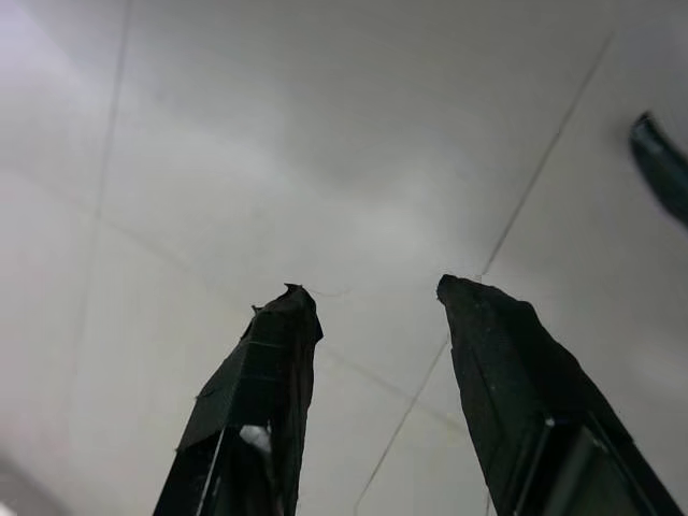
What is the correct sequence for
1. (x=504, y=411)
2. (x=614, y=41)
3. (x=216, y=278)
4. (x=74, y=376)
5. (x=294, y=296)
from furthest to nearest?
1. (x=74, y=376)
2. (x=216, y=278)
3. (x=614, y=41)
4. (x=294, y=296)
5. (x=504, y=411)

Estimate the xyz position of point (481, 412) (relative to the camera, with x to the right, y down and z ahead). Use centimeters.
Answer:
(2.4, 2.7, 7.6)

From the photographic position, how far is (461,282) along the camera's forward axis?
0.096 meters

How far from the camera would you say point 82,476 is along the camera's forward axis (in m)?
0.881

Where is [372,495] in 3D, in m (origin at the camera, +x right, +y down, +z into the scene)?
(0.034, 0.317, 0.579)

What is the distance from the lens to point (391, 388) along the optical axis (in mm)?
520

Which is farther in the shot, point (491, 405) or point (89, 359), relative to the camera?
point (89, 359)

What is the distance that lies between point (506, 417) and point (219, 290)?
559mm

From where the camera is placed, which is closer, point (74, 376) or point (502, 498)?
point (502, 498)

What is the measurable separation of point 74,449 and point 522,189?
953mm

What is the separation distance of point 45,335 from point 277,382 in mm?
940

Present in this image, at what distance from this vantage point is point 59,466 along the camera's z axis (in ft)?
2.976

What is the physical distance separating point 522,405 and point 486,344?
1.4cm

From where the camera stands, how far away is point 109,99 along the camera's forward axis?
1.985 ft

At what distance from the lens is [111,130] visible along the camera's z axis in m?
0.618

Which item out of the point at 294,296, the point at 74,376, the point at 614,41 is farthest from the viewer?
the point at 74,376

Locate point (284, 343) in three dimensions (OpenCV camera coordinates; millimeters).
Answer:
(-11, 15, 76)

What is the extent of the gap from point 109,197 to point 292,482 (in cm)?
68.4

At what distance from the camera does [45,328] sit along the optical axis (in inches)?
31.91

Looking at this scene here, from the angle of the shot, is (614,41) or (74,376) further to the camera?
(74,376)

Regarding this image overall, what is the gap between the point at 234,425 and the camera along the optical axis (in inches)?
2.47

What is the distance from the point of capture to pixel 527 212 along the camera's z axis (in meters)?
0.414
